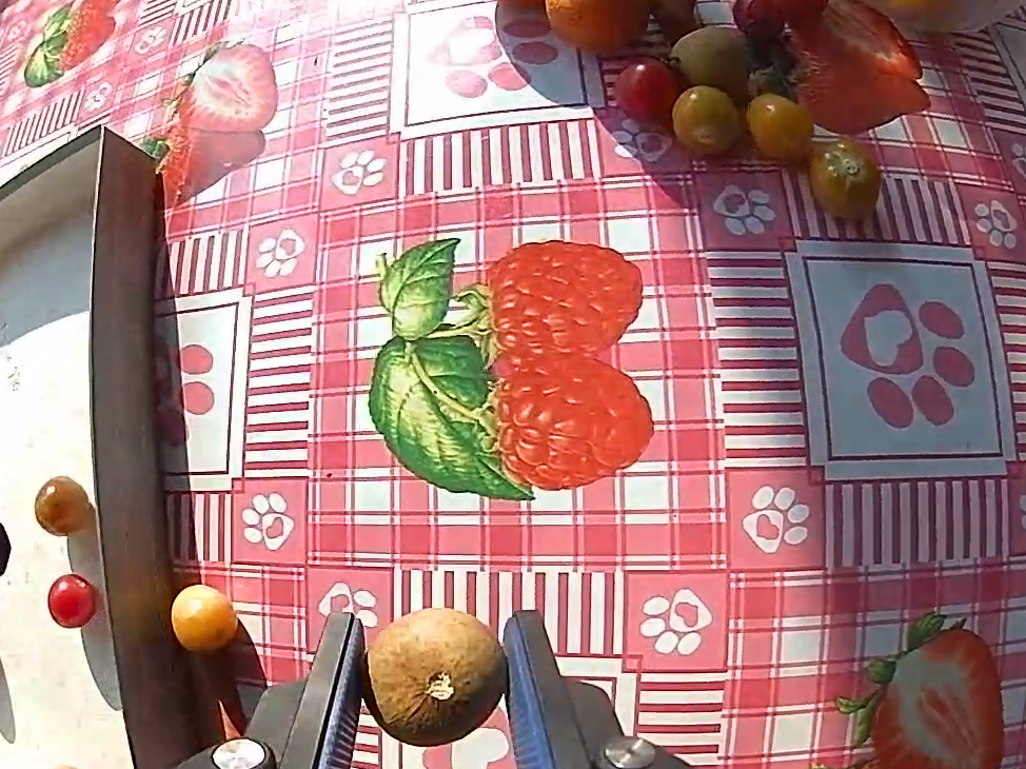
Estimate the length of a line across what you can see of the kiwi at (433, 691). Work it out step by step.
True size ≈ 2.4 cm
Opposite edges: (429, 746), (441, 607)
Apparent size = sqrt((441 - 429)^2 + (746 - 607)^2) = 140 px
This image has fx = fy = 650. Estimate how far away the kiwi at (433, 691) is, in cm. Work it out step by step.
Distance from the camera = focal length * true size / apparent size = 650 * 2.4 / 140 = 11.1 cm
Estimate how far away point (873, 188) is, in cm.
14.0
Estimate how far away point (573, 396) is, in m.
0.18
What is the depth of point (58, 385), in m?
0.23
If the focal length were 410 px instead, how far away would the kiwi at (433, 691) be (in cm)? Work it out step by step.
Distance from the camera = focal length * true size / apparent size = 410 * 2.4 / 140 = 7.0 cm
